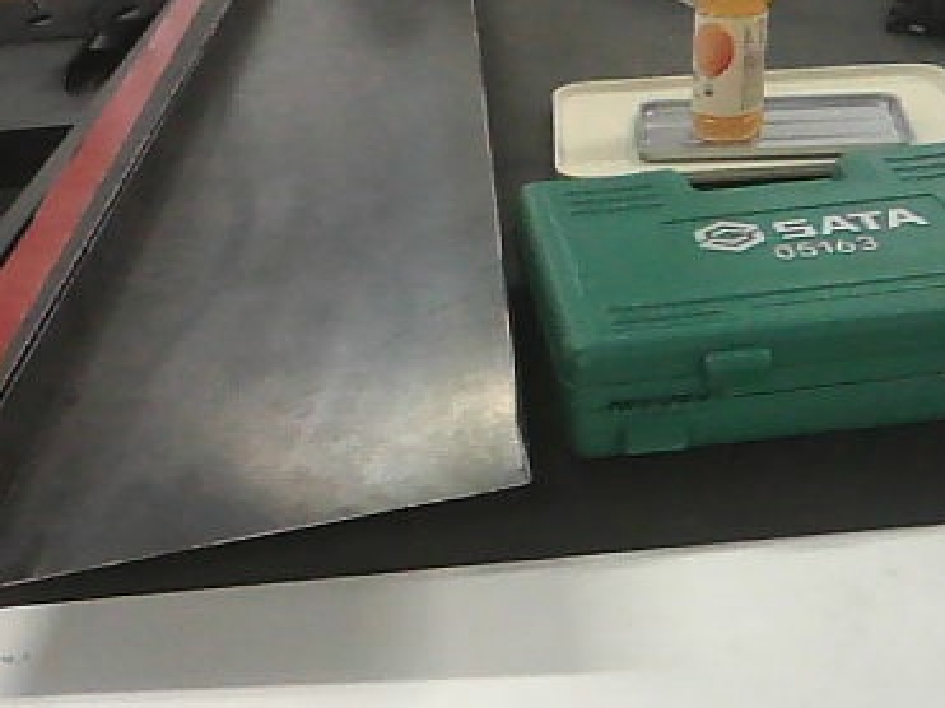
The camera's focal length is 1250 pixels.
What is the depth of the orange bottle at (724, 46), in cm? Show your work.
Physical size ≈ 6.0 cm
Edges: (693, 44), (764, 50)
Size in pixels = √((764 - 693)² + (50 - 44)²) = 71 px
Depth = focal length · physical size / size in pixels = 1250 · 6.0 / 71 = 105.6 cm
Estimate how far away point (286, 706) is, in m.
0.620
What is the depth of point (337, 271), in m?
0.889
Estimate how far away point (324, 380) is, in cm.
75.2
